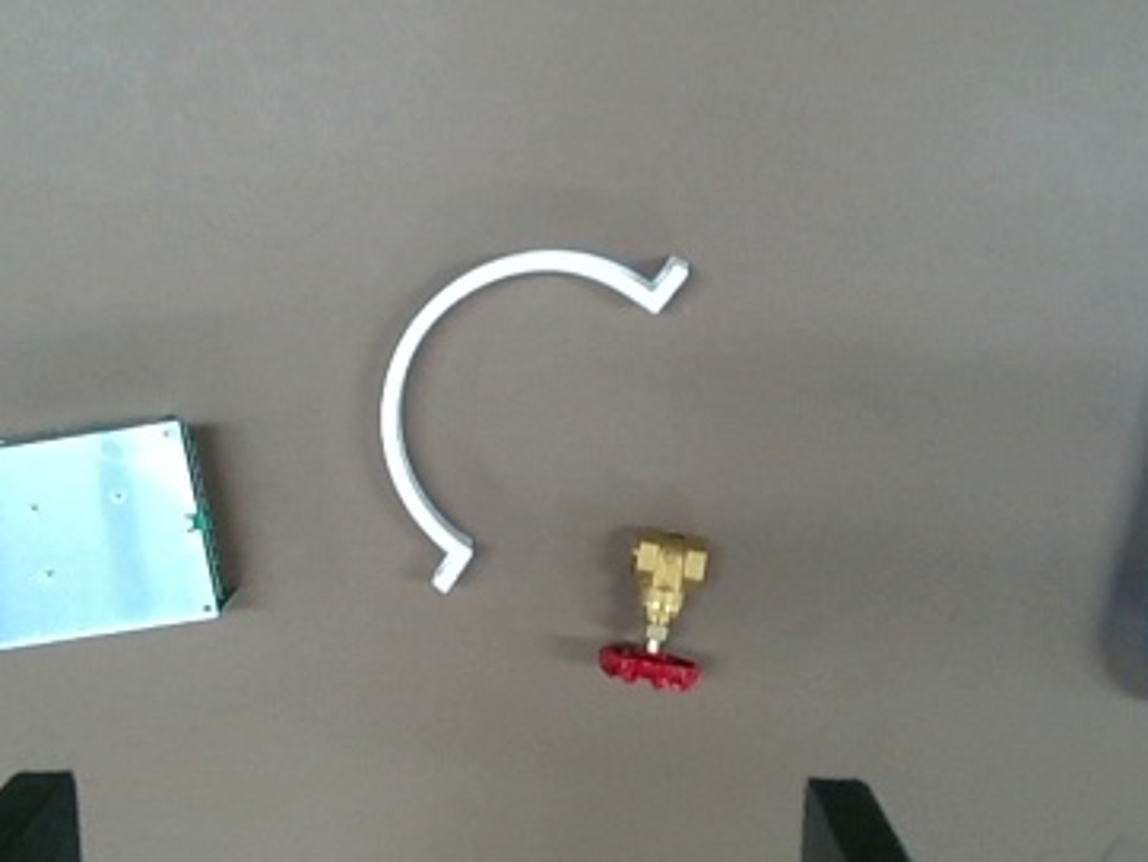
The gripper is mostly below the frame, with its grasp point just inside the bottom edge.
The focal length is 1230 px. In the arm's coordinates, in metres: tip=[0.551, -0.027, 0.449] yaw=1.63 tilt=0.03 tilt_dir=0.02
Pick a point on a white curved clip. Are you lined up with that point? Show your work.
White curved clip: pixel (524, 264)
Spot straight below the gripper: (499, 399)
Offset right in the image ≈ 0.014 m
Offset up in the image ≈ 0.067 m
Image right, in the arm's axes = (cos(yaw), sin(yaw)) = (cos(1.63), sin(1.63)) = (-0.059, 0.998)
Image up, in the arm's axes = (-sin(yaw), cos(yaw)) = (-0.998, -0.059)
Move = offset right · image right + offset up · image up = 0.014 · (-0.059, 0.998) + 0.067 · (-0.998, -0.059) = (-0.068, 0.010) m
Goal = tip + move = (0.551, -0.027) + (-0.068, 0.010) = (0.483, -0.017) m
Distance to move = √((-0.068)² + 0.010²) = 0.069 m
Lined up (within 0.02 m)? 0.069 ≥ 0.02, so no
